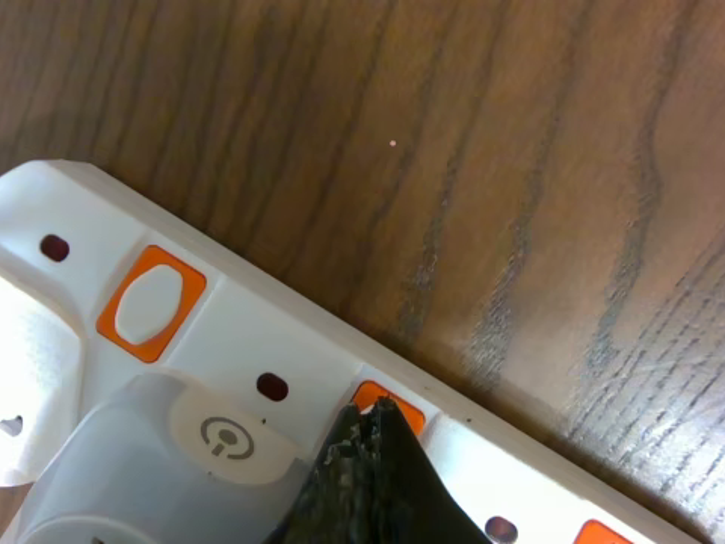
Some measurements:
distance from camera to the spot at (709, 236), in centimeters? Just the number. 10.9
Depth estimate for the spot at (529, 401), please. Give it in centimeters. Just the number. 12.0
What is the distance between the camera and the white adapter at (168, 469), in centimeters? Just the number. 7.1
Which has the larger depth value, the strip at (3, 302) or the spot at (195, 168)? spot at (195, 168)
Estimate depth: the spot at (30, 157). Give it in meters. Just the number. 0.125
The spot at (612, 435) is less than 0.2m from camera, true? yes
